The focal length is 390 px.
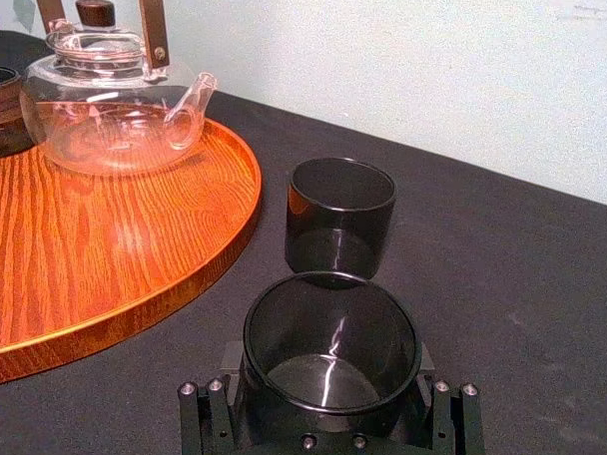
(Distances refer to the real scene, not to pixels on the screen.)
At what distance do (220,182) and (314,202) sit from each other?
0.146m

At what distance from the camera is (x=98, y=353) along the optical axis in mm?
200

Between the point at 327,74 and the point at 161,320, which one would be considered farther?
the point at 327,74

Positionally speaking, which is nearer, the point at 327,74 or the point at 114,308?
the point at 114,308

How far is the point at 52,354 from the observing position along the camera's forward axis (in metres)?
0.187

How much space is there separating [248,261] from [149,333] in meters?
0.079

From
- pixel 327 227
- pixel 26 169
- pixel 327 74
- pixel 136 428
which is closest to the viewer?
pixel 136 428

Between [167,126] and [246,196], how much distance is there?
8.3cm

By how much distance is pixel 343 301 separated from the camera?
18.4 centimetres

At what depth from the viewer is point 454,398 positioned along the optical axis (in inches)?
5.74

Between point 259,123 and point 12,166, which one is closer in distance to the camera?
point 12,166

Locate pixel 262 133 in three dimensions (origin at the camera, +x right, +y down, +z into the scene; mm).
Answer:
(-46, -106, 445)

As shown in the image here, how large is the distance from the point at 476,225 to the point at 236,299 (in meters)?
0.207

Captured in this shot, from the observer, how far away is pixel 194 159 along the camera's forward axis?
14.65 inches

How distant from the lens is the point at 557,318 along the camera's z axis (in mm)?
239

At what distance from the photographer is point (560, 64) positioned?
1.131ft

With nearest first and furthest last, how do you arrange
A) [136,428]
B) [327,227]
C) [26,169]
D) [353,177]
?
[136,428]
[327,227]
[353,177]
[26,169]

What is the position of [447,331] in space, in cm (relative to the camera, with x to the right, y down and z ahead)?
(8.4, 6.1, 22.6)

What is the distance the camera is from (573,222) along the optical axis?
0.335 meters

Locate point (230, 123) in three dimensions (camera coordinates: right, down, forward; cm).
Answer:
(-8.5, -12.1, 46.0)

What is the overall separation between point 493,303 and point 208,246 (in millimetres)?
191

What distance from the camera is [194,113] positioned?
1.034ft

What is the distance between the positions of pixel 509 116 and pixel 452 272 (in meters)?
0.209
